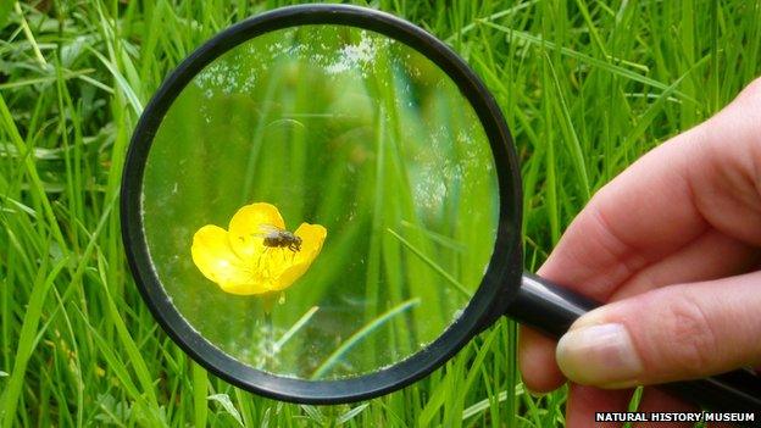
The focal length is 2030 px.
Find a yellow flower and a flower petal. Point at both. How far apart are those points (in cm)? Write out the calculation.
Yellow flower: pixel (251, 251), depth: about 37.2 cm
Flower petal: pixel (217, 257), depth: about 37.3 cm
Difference in the image plane: about 0.6 cm
Depth difference = 37.3 - 37.2 = 0.1 cm
Straight-line distance = sqrt(difference in the image plane^2 + depth difference^2) = sqrt(0.6^2 + 0.1^2) = 0.6 cm
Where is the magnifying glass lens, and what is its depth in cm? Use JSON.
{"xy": [329, 200], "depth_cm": 37.8}
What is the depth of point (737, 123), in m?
0.362
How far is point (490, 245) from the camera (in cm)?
36.5
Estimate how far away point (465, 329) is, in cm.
36.1
